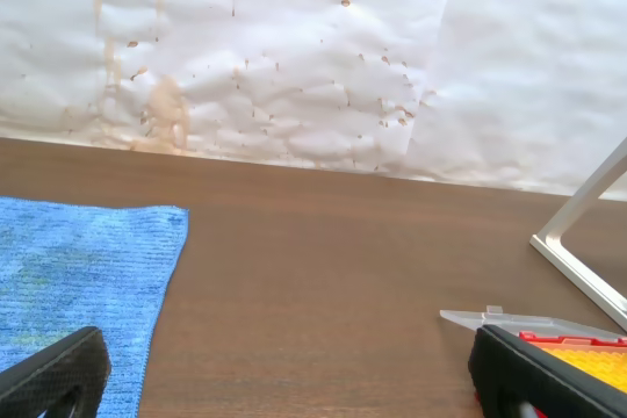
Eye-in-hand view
(1) The tip box at [597, 351] relative to the end effector axis, up/down, as seen from the wrist camera?
Solution: Approximately 13.8 centimetres down.
(2) Determine the axial distance between the fingertips and the tip box at [597, 351].
Solution: 14.0 centimetres more.
